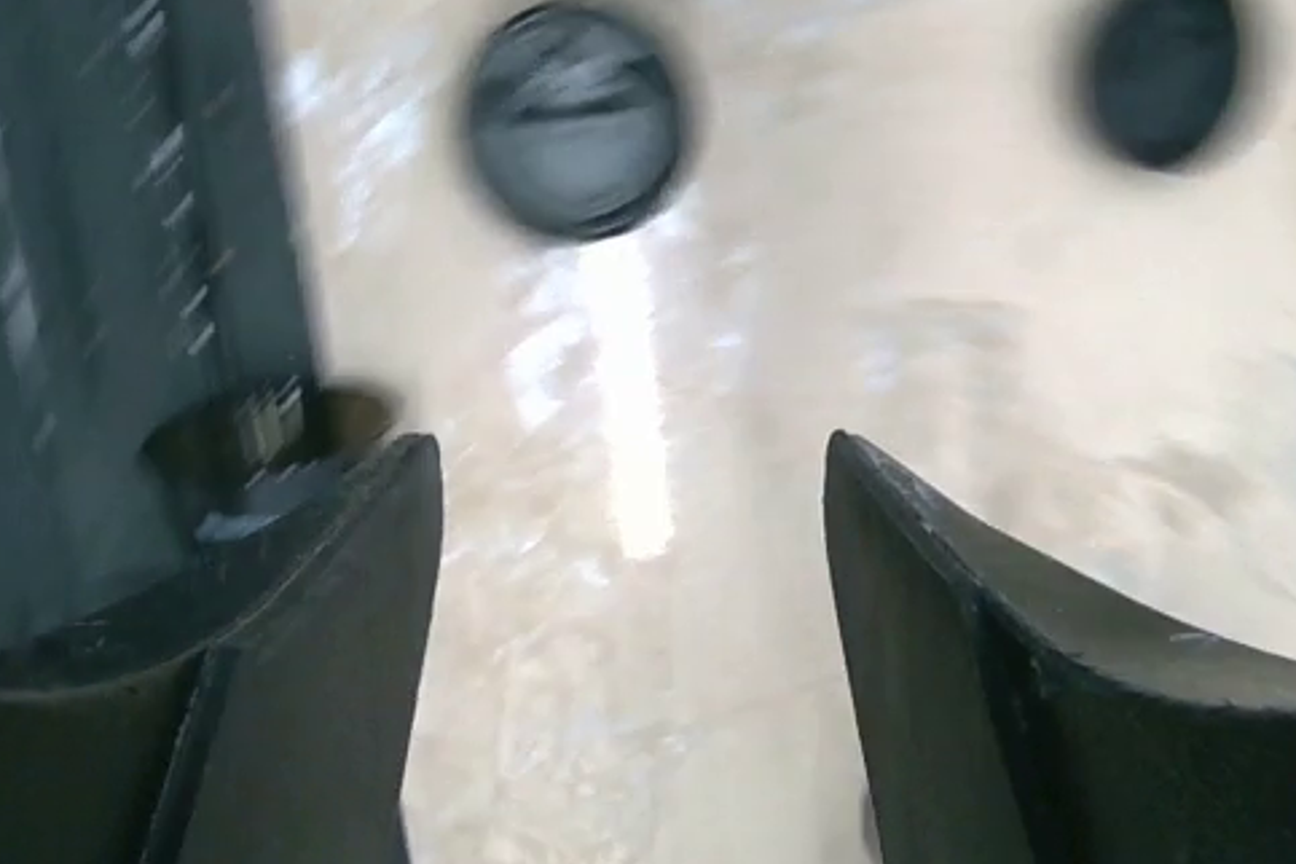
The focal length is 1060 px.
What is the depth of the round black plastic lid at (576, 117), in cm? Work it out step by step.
Physical size ≈ 9.0 cm
Edge pixels: (576, 4), (576, 237)
Apparent size = 237 - 4 = 233 px
Distance = focal length * physical size / apparent size = 1060 * 9.0 / 233 = 40.9 cm
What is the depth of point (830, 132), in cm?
44.1
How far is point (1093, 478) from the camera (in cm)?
48.4
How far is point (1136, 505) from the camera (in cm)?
49.1
